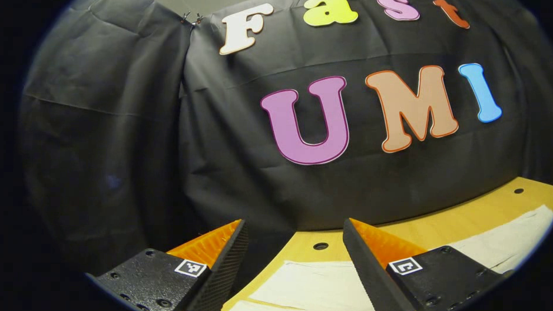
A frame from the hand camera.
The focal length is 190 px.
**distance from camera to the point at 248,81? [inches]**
Approximately 26.6 in.

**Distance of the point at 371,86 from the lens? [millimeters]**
Approximately 536 mm.

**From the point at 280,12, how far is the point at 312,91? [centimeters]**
Approximately 49.5 cm.

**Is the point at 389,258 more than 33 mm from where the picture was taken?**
Yes.

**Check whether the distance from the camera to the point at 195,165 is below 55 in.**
Yes.

